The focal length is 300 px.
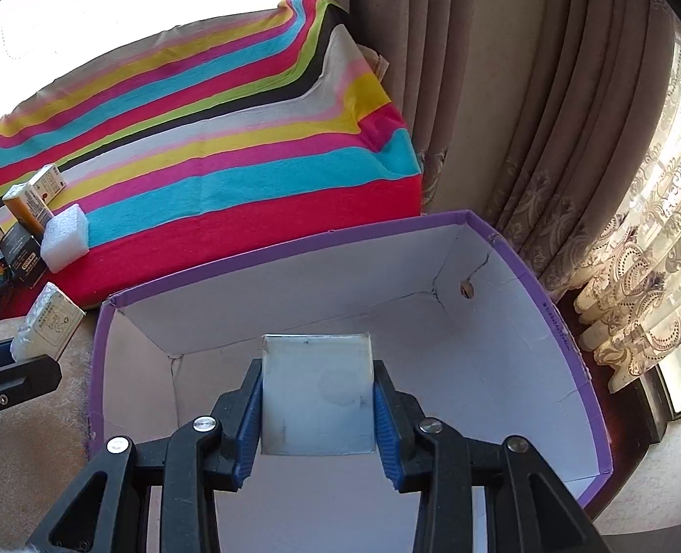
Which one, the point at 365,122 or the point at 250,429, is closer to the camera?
the point at 250,429

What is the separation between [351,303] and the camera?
0.291 m

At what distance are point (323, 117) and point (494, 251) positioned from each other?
0.264 m

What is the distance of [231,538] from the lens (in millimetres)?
160

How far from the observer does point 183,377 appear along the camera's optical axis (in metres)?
0.250

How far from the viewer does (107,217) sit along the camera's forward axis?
9.21 inches

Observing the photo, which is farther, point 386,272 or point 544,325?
point 386,272

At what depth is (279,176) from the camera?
0.266 metres

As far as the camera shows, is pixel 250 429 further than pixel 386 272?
No

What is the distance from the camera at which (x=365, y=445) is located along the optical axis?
8.9 cm

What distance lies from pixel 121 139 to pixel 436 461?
0.543 m

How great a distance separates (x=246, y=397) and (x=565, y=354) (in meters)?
0.209

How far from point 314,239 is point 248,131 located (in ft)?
0.721

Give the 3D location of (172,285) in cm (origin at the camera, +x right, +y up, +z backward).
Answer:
(-11.8, -0.5, -18.9)

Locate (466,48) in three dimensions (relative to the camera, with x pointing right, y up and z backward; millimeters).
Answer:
(246, 429, -412)

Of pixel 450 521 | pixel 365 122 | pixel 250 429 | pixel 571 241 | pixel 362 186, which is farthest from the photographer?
pixel 571 241

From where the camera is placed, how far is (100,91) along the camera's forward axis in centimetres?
39.9

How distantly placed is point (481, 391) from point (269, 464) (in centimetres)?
20.4

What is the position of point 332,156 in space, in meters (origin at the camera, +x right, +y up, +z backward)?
(-0.007, 0.121, -0.288)

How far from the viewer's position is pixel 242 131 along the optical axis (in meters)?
0.332

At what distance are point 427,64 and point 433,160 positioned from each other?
232mm

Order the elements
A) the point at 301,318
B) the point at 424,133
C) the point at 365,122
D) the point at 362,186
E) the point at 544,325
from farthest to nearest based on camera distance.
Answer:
the point at 424,133, the point at 365,122, the point at 301,318, the point at 362,186, the point at 544,325

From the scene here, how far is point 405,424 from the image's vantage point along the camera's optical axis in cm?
7.6
